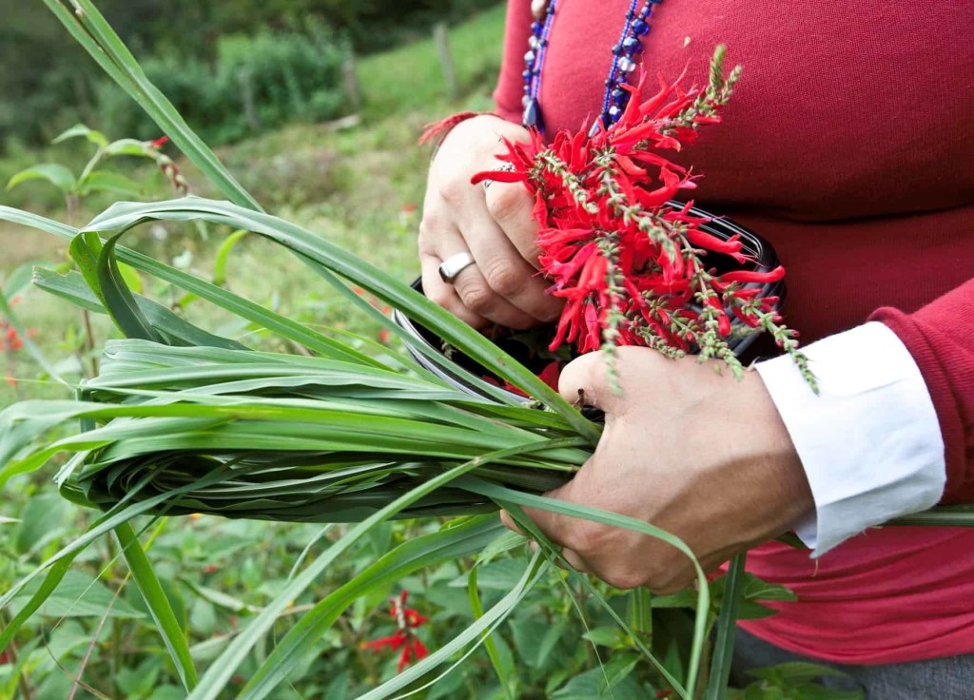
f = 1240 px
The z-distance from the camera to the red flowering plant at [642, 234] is 543 millimeters.
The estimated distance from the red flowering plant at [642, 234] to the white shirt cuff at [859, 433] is 127 millimeters.
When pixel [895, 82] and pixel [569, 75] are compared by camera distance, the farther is pixel [569, 75].
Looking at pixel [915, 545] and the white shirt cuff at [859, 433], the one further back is pixel [915, 545].
